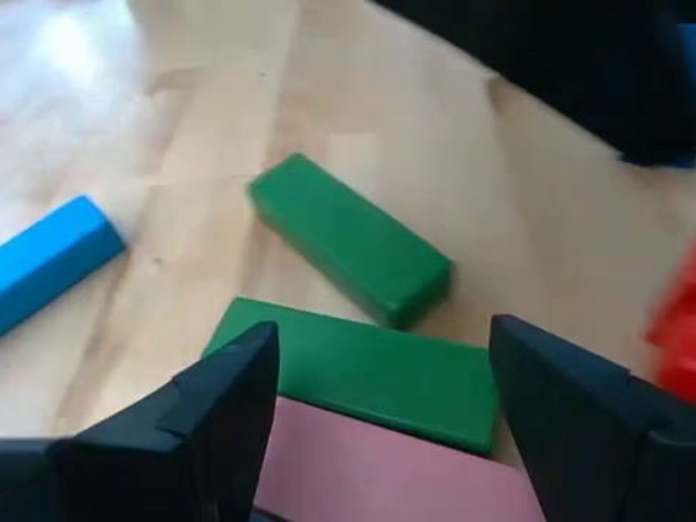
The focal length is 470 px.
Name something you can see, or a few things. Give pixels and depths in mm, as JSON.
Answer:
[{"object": "smooth pink slab", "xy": [387, 471], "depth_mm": 96}]

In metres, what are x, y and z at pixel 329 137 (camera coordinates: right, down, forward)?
(-0.008, -0.052, 0.198)

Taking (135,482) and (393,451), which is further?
(393,451)

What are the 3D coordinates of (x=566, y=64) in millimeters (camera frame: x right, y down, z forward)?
(36, -33, 80)

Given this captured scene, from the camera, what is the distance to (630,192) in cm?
15.6

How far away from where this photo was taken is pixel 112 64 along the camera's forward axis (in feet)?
0.898

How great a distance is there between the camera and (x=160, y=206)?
0.605 ft

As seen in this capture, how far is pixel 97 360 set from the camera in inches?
5.57

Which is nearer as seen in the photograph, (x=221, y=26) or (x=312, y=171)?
(x=312, y=171)

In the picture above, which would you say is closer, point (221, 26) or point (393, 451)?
point (393, 451)

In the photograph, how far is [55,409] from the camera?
13.3 cm

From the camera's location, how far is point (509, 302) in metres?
0.136

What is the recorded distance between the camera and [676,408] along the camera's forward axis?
64 millimetres

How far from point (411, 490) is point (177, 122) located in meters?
0.195

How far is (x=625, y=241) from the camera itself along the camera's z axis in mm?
144

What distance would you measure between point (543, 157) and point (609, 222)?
0.119 feet

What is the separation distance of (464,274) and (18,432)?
0.138 metres
